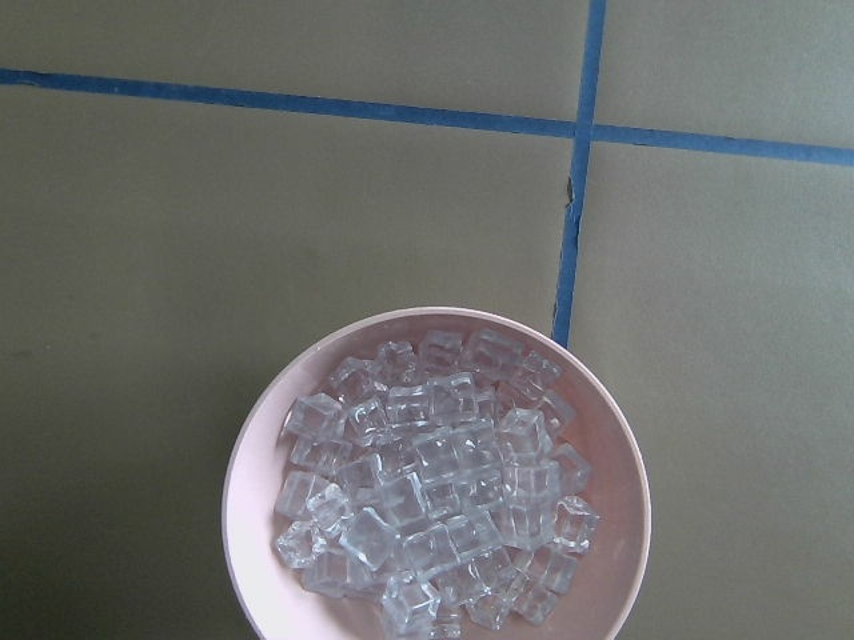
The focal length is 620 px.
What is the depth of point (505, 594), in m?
0.339
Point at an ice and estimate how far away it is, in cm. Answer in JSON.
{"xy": [577, 520], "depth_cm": 33.4}
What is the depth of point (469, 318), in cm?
29.5
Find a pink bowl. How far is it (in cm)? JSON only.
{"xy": [280, 610], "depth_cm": 31.5}
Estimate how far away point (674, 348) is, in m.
0.385
